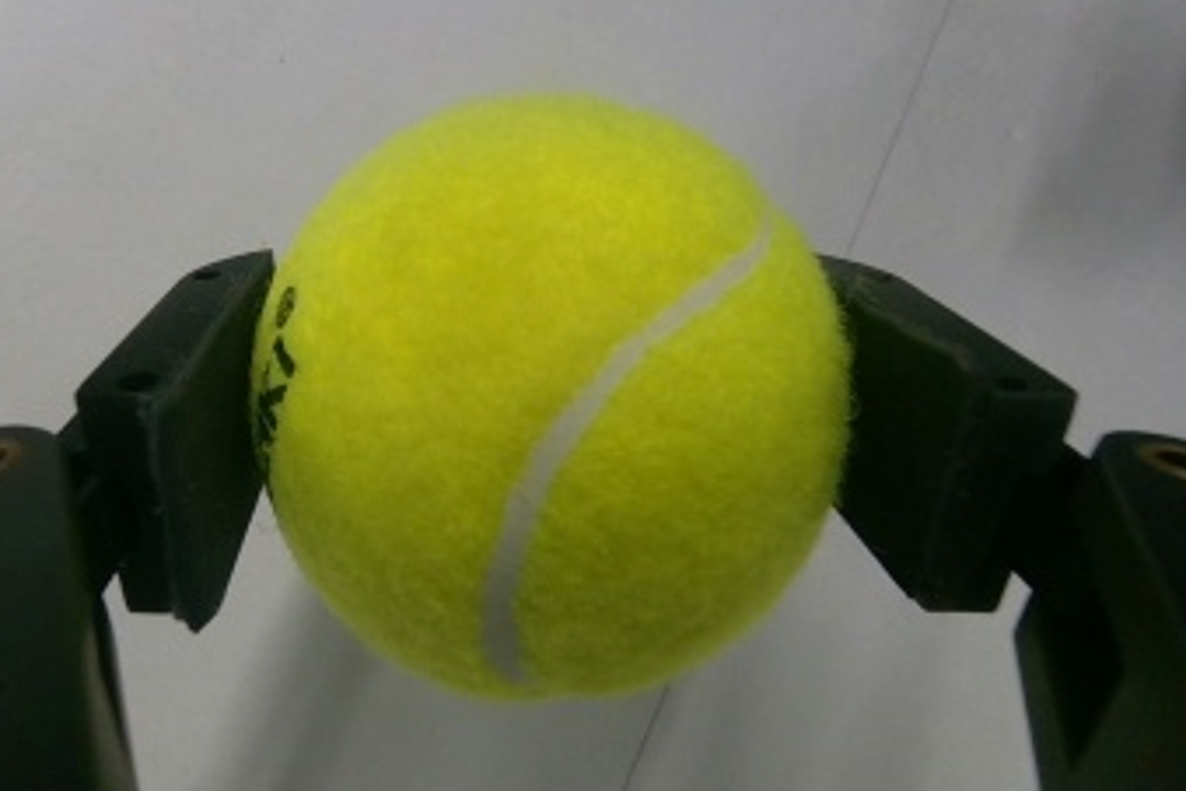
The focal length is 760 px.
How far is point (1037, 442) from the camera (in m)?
0.074
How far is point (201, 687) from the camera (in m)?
0.134
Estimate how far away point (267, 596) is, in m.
0.140
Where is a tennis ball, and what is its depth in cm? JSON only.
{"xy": [551, 358], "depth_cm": 5.4}
